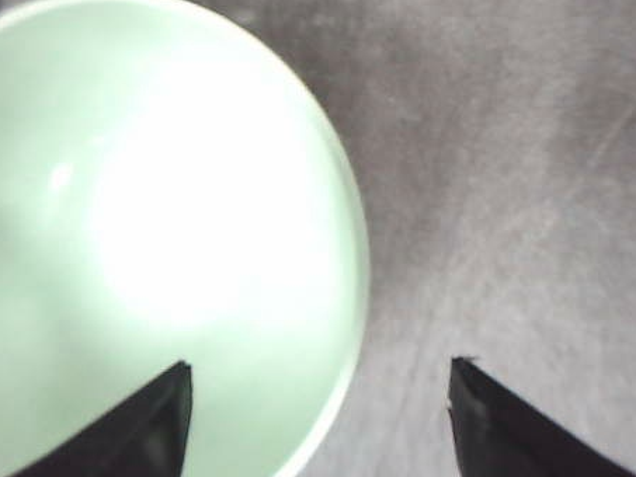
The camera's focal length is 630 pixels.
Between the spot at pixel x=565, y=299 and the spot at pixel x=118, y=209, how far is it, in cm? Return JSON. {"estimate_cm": 14.4}
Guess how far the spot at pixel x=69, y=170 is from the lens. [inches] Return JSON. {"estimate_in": 8.5}
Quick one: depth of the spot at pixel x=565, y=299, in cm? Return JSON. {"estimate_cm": 18.5}
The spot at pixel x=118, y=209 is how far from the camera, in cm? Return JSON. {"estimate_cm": 21.3}
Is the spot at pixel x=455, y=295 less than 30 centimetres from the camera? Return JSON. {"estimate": true}
